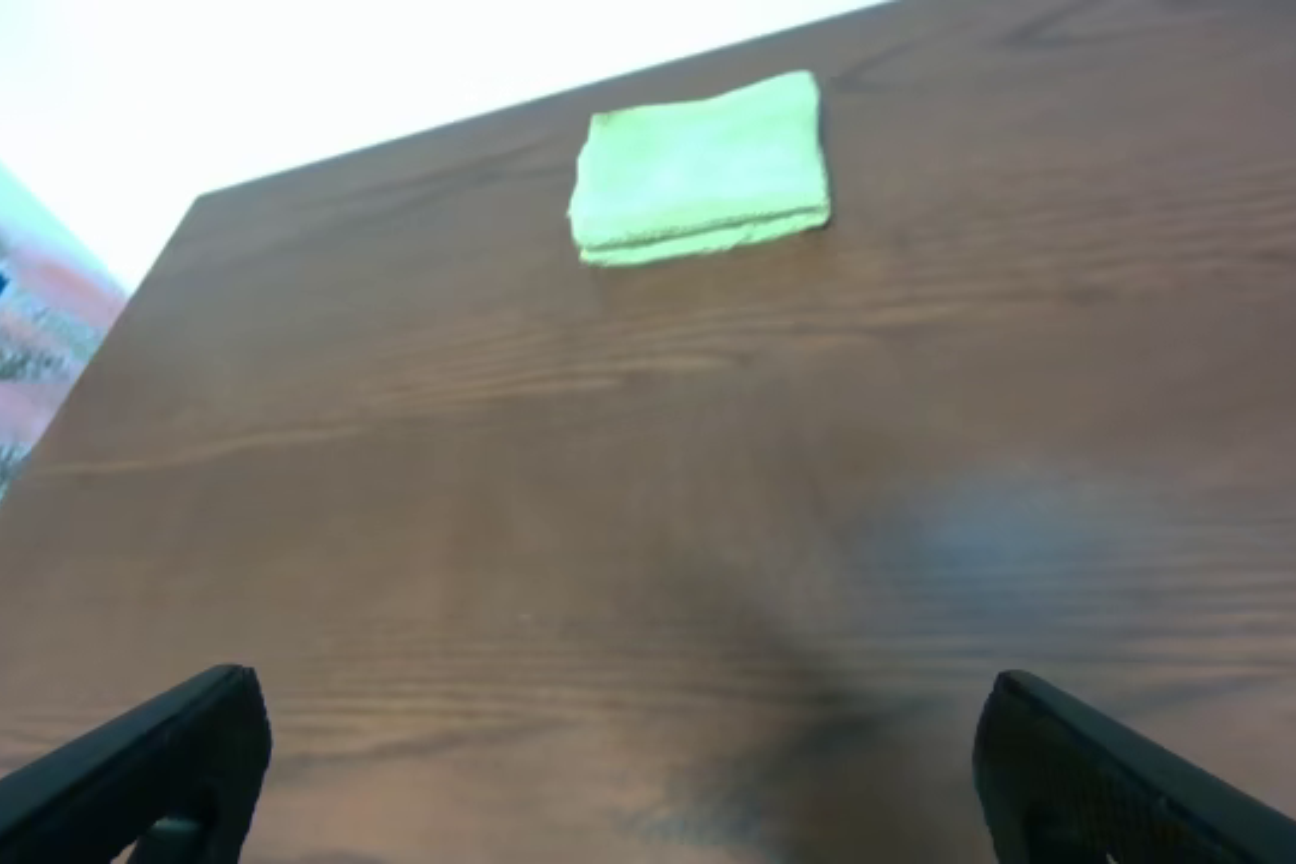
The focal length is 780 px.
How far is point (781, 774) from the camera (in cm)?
27.9
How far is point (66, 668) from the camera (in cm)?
42.3
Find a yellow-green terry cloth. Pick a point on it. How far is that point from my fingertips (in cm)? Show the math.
Where the fingertips would meet: at (605, 708), depth: about 9.5 cm
Yellow-green terry cloth: at (699, 171), depth: about 47.8 cm
Forward = object depth - fingertip depth = 47.8 - 9.5 = 38.3 cm
Right of the fingertips: about 5.4 cm
Down from the fingertips: about -19.4 cm
Straight-line distance = sqrt(forward^2 + right^2 + down^2) = sqrt(38.3^2 + 5.4^2 + (-19.4)^2) = 43.3 cm
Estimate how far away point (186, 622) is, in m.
0.416
